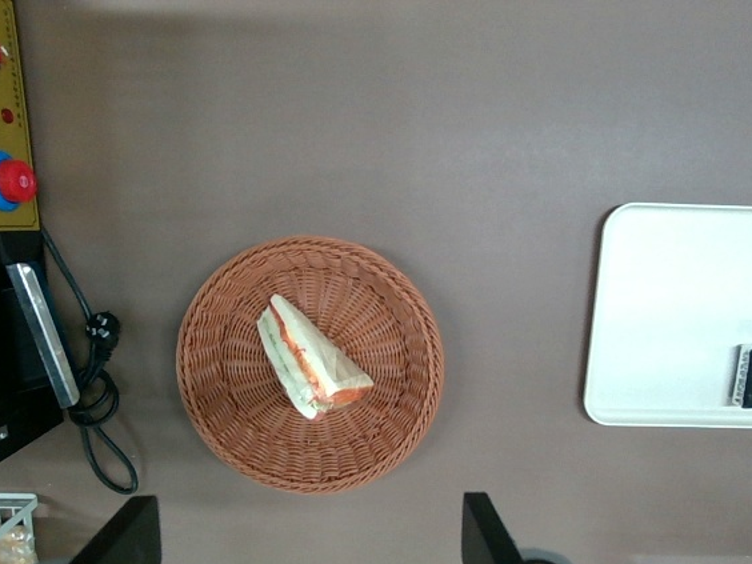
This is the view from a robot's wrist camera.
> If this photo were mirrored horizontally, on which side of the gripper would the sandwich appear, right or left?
Right.
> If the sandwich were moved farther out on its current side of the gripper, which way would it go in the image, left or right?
Left.
